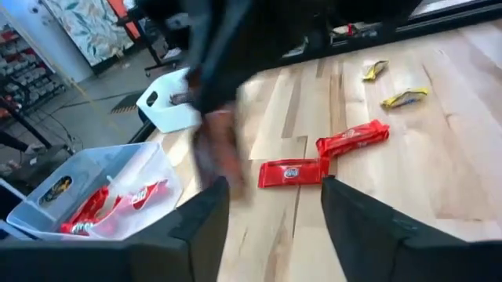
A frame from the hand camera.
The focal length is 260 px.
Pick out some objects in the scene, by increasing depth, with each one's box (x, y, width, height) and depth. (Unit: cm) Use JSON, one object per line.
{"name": "red candy bar", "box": [258, 158, 71, 30], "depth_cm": 31.9}
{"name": "red candy bar", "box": [316, 120, 73, 38], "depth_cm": 32.7}
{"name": "yellow candy wrapper", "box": [381, 88, 47, 21], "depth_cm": 36.5}
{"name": "red candy bar", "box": [68, 186, 41, 38], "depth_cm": 39.1}
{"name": "yellow candy wrapper", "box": [363, 60, 25, 21], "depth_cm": 44.6}
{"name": "clear plastic bin", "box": [7, 143, 176, 97], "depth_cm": 47.5}

